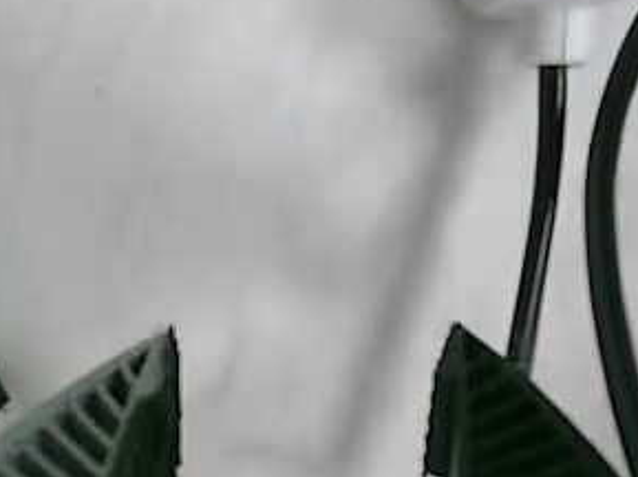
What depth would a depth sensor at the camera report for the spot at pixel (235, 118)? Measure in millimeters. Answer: 151
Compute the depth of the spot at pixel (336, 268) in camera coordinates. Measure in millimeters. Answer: 155
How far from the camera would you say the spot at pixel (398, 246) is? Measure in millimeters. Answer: 155
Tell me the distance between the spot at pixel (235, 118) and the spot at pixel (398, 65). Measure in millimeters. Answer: 26
